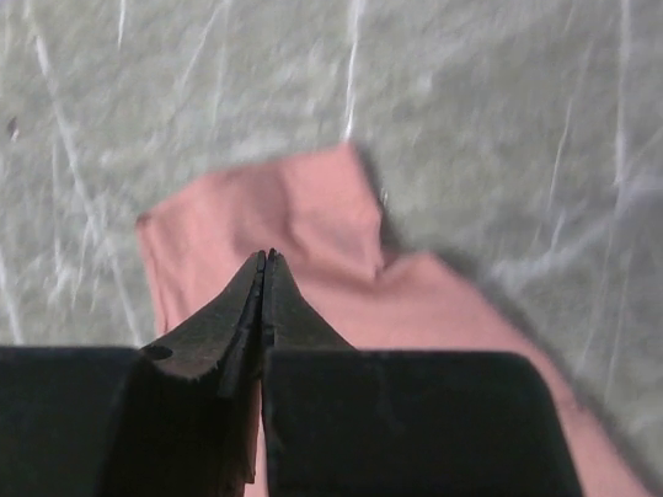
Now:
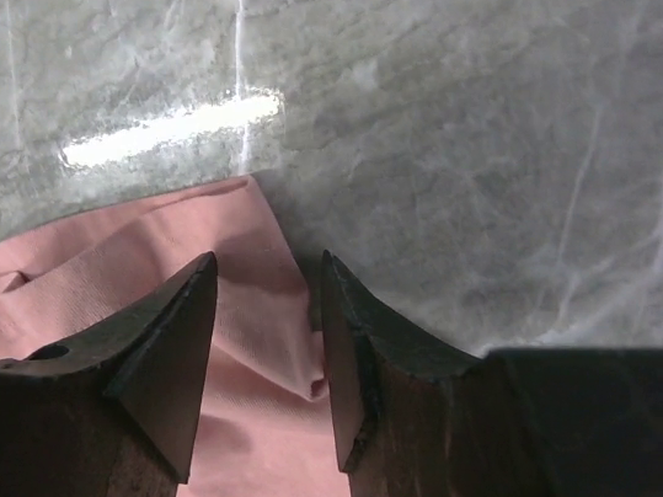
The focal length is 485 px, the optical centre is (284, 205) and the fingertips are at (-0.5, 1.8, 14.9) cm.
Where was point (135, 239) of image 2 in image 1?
[275, 181]
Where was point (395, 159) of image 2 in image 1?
[441, 131]
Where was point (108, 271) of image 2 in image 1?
[255, 200]
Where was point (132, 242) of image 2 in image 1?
[272, 183]
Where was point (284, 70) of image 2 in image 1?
[377, 78]
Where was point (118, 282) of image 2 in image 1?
[260, 206]
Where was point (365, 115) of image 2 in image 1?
[425, 103]
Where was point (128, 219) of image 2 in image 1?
[271, 169]
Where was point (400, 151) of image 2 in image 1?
[445, 126]
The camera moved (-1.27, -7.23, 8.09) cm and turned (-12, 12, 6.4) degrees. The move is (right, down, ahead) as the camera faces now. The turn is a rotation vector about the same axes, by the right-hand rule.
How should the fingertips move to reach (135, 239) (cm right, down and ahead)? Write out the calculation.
Match in image 1: (275, 181)
Lens distortion: small
With the camera's turn undone = (275, 181) rotated by (12, -12, -6.4) degrees = (160, 81)
Disparity in y = 81 - 239 = -158 px
Pixels from centre = 81 - 205 = -124 px
Depth = (focal length * move down - pixels from centre * move ahead) / disparity = (485 * (-7.23) - (-124) * 8.09) / (-158) = (-3506.55 - (-1003.16)) / (-158) = -2503.39 / (-158) = 15.8 cm
Right of the camera = (x - centre x) * depth / focal length = (135 - 284) * 15.8 / 485 = -4.9 cm
Down from the camera = (y - centre y) * depth / focal length = (239 - 205) * 15.8 / 485 = 1.1 cm
Offset = (right, down, depth) - fingertips = (-4.9, 1.1, 15.8) - (-0.5, 1.8, 14.9) = (-4.4, -0.7, 0.9) cm
Between the fingers? maybe
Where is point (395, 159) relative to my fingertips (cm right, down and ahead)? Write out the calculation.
Match in image 1: (441, 131)
Lens distortion: small
With the camera's turn undone = (441, 131) rotated by (12, -12, -6.4) degrees = (325, 16)
Disparity in y = 16 - 159 = -143 px
Pixels from centre = 16 - 205 = -189 px
Depth = (focal length * move down - pixels from centre * move ahead) / disparity = (485 * (-7.23) - (-189) * 8.09) / (-143) = (-3506.55 - (-1529.01)) / (-143) = -1977.54 / (-143) = 13.8 cm
Right of the camera = (x - centre x) * depth / focal length = (395 - 284) * 13.8 / 485 = 3.2 cm
Down from the camera = (y - centre y) * depth / focal length = (159 - 205) * 13.8 / 485 = -1.3 cm
Offset = (right, down, depth) - fingertips = (3.2, -1.3, 13.8) - (-0.5, 1.8, 14.9) = (3.7, -3.1, -1.1) cm
Between the fingers? no
